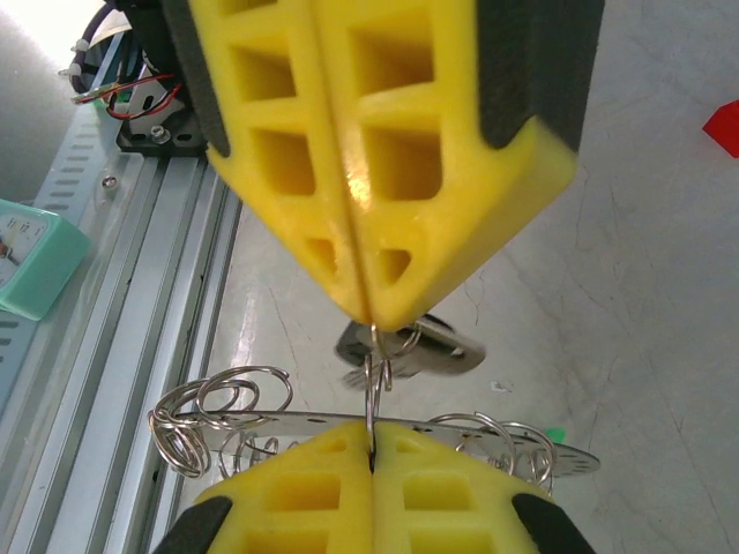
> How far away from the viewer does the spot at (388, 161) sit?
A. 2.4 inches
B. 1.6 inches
A.
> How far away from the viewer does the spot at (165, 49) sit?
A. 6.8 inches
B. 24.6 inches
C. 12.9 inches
C.
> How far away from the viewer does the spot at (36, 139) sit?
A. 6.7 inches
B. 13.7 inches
B.
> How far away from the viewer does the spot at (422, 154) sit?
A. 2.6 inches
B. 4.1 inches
A.
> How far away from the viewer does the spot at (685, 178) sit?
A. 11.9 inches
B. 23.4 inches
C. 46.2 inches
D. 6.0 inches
A.
